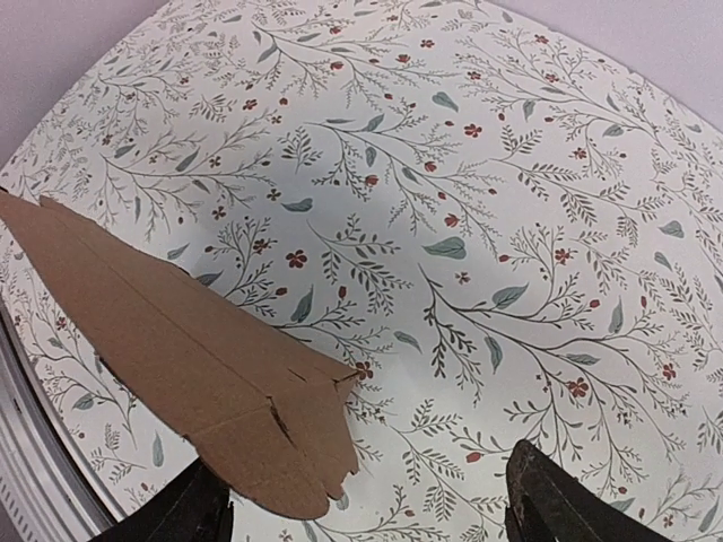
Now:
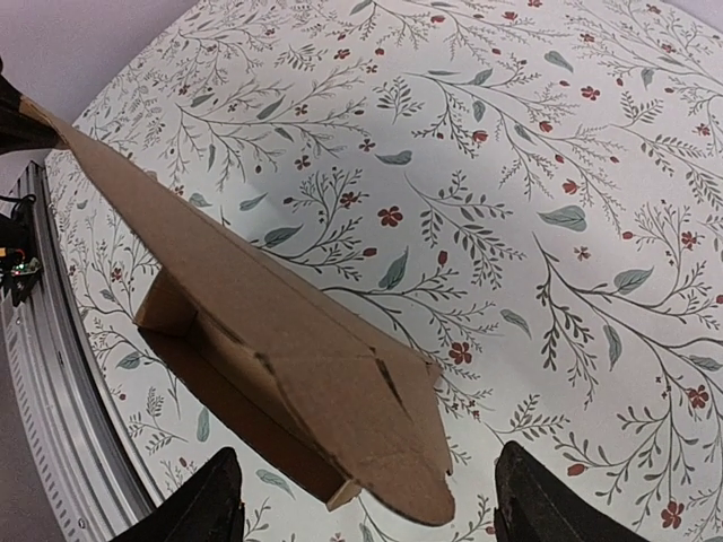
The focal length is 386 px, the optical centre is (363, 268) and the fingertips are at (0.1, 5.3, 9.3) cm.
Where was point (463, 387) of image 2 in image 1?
[369, 398]
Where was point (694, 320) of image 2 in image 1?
[569, 324]
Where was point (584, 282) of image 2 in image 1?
[465, 302]
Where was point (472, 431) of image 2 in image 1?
[381, 433]
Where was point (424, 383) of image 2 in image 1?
[331, 401]
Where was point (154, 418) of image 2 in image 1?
[113, 451]
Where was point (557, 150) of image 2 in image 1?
[440, 188]
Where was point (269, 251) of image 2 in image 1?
[196, 294]
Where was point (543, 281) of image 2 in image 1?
[429, 305]
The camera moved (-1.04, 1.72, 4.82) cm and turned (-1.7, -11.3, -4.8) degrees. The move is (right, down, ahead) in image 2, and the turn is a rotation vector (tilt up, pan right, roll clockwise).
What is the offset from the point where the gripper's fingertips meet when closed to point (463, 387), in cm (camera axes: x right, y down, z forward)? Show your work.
In image 1: (369, 398)
Lens distortion: too large to triangulate
Depth by eye ~ 21.5 cm
Right of the camera ~ 5.9 cm
Down from the camera ~ 7.0 cm
From the fingertips = (right, down, depth) - fingertips = (5.9, 7.0, 21.5) - (0.1, 5.3, 9.3) = (5.8, 1.7, 12.2) cm
Between the fingers? no
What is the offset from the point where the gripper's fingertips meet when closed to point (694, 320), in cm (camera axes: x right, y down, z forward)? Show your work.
In image 1: (569, 324)
Lens distortion: too large to triangulate
Depth by eye ~ 18.3 cm
Right of the camera ~ 21.3 cm
Down from the camera ~ 3.3 cm
From the fingertips = (right, down, depth) - fingertips = (21.3, 3.3, 18.3) - (0.1, 5.3, 9.3) = (21.2, -2.0, 9.0) cm
Between the fingers? no
